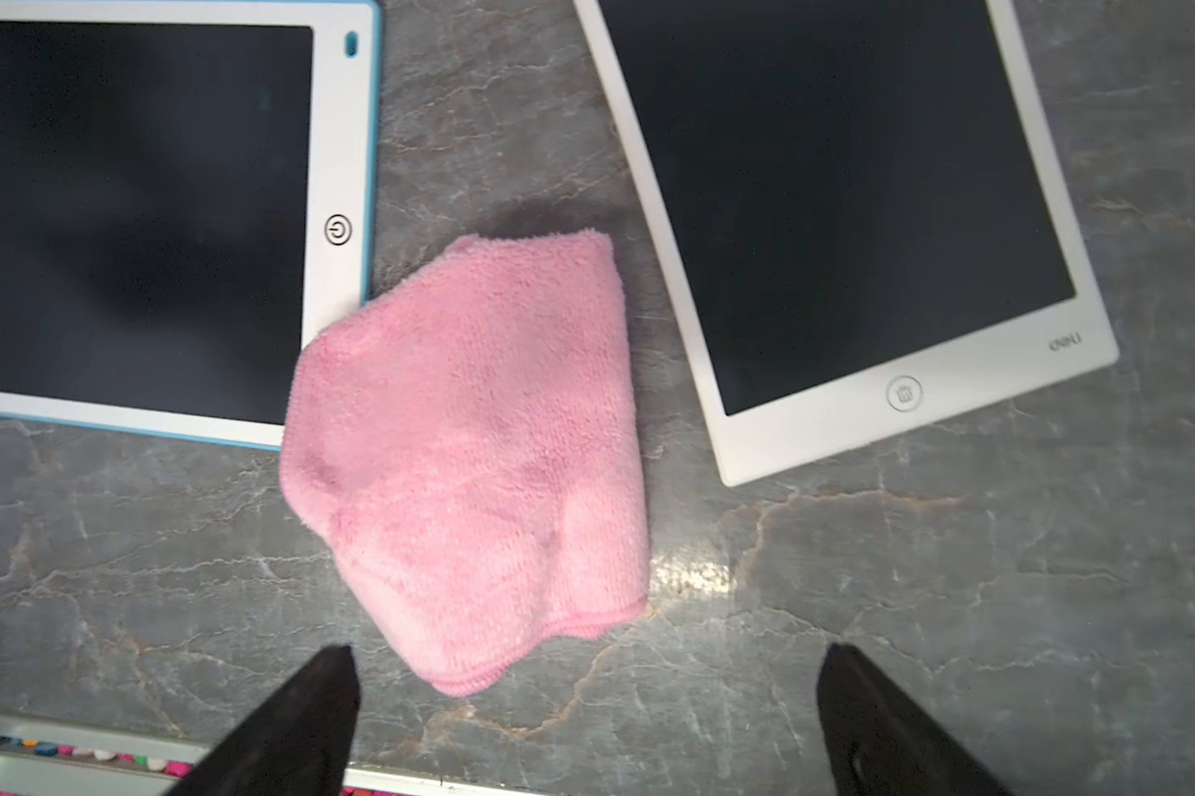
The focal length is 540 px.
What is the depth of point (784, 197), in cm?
22.3
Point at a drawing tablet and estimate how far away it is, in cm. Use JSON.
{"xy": [105, 164], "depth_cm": 25.4}
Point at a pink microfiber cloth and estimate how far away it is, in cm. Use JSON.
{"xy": [459, 455], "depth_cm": 19.2}
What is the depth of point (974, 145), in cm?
21.5
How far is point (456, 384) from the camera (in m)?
0.194
